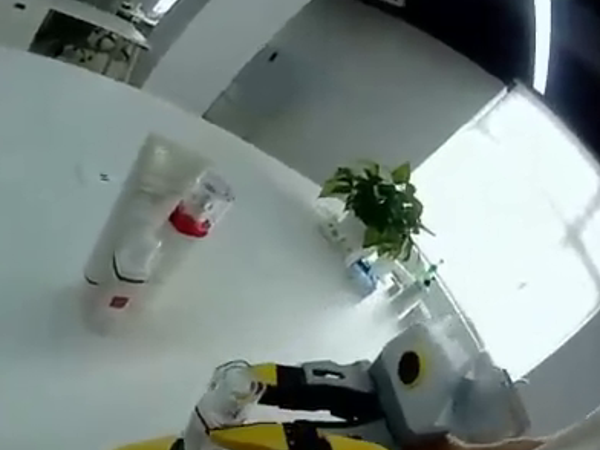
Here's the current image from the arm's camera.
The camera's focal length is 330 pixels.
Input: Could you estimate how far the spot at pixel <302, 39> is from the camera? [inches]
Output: It's 120.6 in away.
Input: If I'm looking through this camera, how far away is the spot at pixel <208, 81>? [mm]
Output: The camera is 2526 mm from the spot at pixel <208, 81>.
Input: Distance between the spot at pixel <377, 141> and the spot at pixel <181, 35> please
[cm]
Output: It comes to 174.8 cm.
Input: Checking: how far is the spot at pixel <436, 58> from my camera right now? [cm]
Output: Maybe 242.3 cm.
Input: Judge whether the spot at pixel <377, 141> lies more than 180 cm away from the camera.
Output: yes
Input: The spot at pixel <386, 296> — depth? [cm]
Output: That's 118.9 cm.
